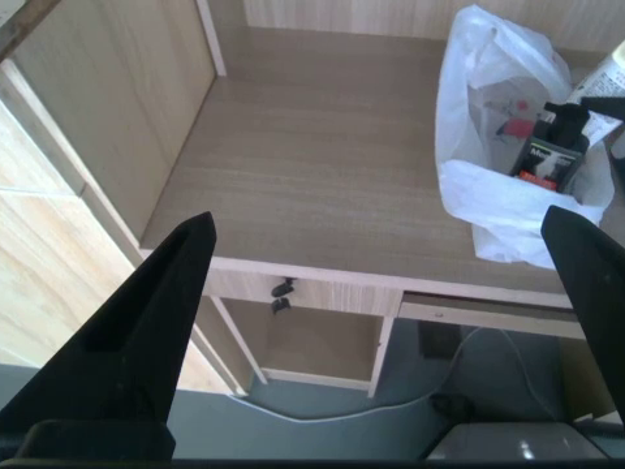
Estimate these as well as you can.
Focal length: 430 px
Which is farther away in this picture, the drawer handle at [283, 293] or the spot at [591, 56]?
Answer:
the spot at [591, 56]
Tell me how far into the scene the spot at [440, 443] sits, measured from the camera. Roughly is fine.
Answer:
39in
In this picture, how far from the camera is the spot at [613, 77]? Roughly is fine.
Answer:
16in
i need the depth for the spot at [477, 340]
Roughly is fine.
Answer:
46in
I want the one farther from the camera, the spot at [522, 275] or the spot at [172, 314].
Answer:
the spot at [522, 275]
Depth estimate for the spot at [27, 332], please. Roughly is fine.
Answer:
34in
